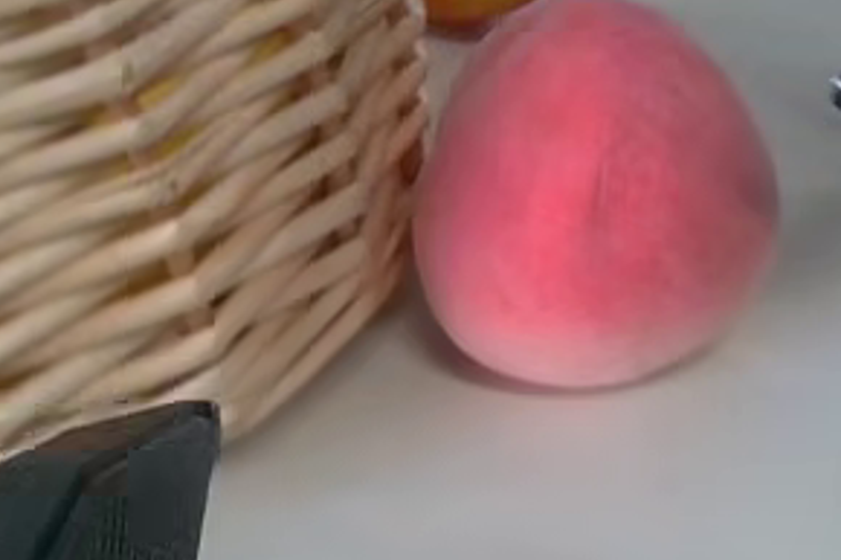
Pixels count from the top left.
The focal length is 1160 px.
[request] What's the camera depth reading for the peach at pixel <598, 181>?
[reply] 19.5 cm.
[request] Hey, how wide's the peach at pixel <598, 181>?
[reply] 6.4 cm.
